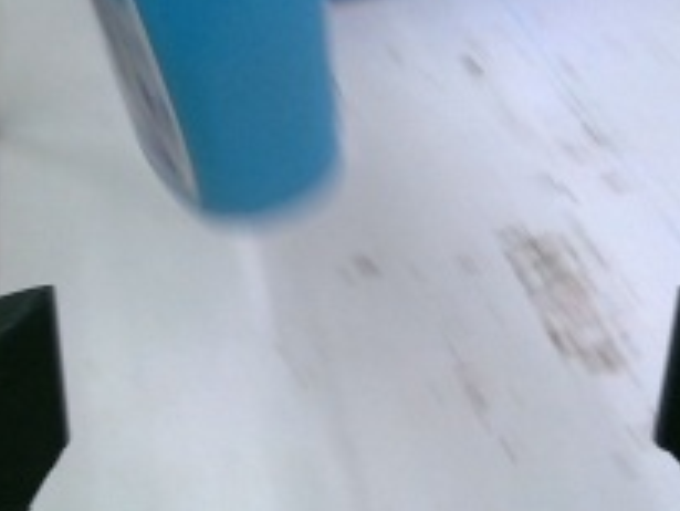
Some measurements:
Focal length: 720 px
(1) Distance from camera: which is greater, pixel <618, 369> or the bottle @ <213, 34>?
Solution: pixel <618, 369>
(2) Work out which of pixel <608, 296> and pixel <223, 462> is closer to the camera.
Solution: pixel <223, 462>
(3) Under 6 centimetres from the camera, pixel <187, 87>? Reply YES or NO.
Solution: NO
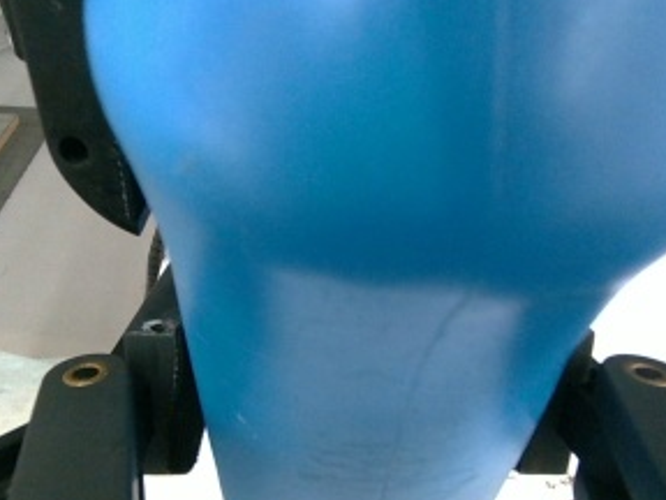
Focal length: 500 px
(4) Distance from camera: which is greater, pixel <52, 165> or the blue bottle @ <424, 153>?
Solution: pixel <52, 165>
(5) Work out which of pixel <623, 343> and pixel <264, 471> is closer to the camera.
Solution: pixel <264, 471>
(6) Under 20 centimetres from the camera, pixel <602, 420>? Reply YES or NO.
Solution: YES
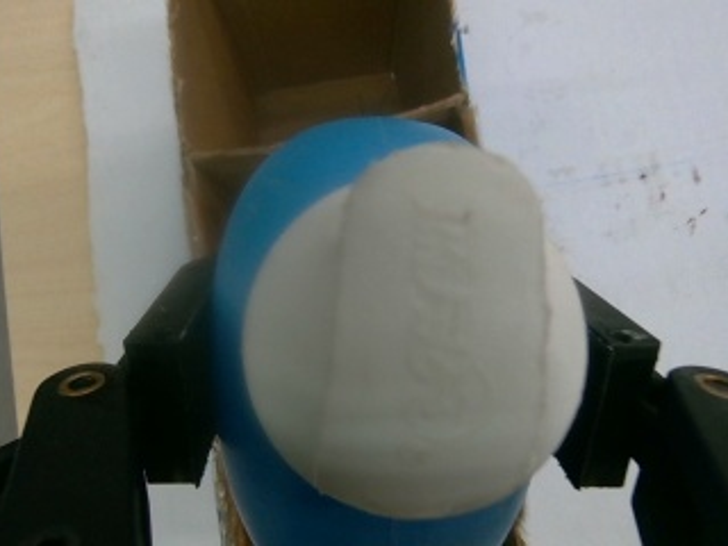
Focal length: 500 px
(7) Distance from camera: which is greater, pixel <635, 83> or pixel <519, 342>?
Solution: pixel <635, 83>
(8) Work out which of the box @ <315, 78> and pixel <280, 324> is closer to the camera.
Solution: pixel <280, 324>
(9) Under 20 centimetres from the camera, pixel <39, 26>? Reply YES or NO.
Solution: NO
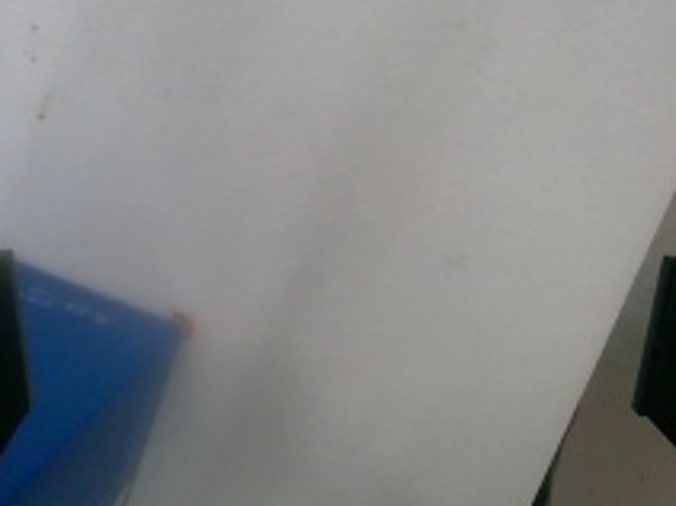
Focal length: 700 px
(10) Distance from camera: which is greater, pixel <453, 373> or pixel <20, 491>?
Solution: pixel <453, 373>
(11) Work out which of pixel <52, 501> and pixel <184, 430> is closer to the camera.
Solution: pixel <52, 501>
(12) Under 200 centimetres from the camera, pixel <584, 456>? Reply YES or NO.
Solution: YES
